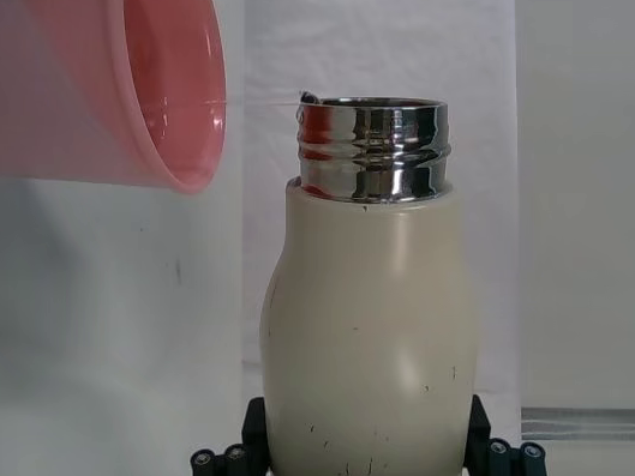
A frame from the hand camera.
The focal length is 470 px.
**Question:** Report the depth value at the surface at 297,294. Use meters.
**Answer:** 0.130

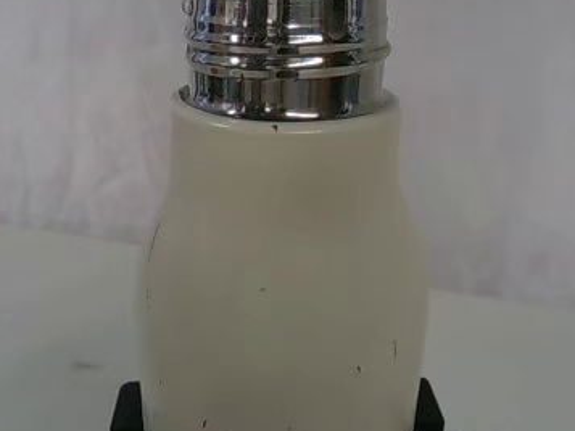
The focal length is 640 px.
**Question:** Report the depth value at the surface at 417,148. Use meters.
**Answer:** 0.508

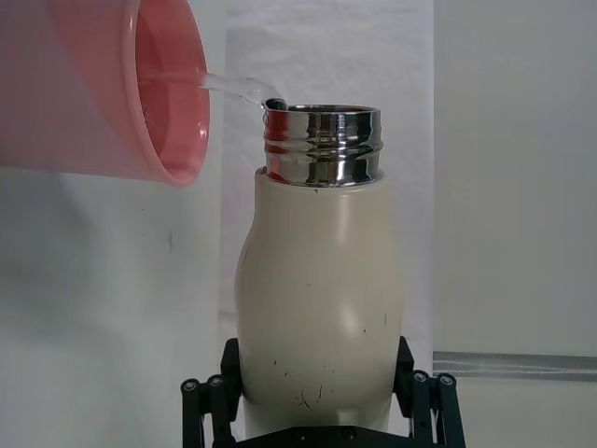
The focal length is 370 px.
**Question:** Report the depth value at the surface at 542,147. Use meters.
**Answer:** 0.743

